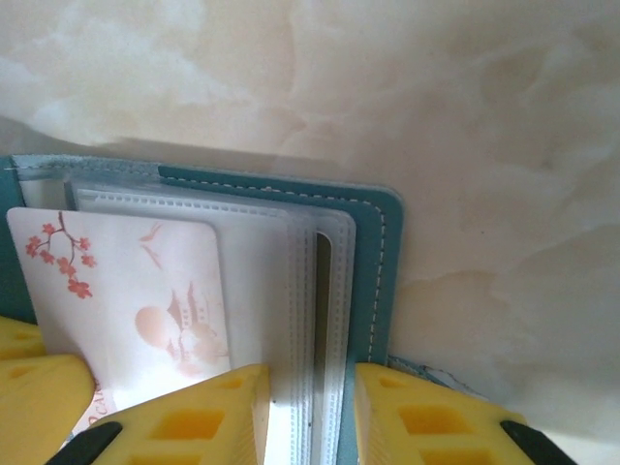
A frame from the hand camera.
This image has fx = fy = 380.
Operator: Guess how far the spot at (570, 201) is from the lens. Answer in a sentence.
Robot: Relative to the camera, the spot at (570, 201) sits at a depth of 2.6 inches.
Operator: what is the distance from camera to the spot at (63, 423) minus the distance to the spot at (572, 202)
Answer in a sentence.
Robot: Behind the spot at (572, 202), at a greater camera distance, sits the spot at (63, 423), by 1.1 inches.
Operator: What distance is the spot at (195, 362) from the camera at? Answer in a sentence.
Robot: The spot at (195, 362) appears at a camera distance of 3.8 inches.
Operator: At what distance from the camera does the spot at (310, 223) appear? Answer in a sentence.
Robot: Looking through the camera, the spot at (310, 223) is about 3.1 inches away.
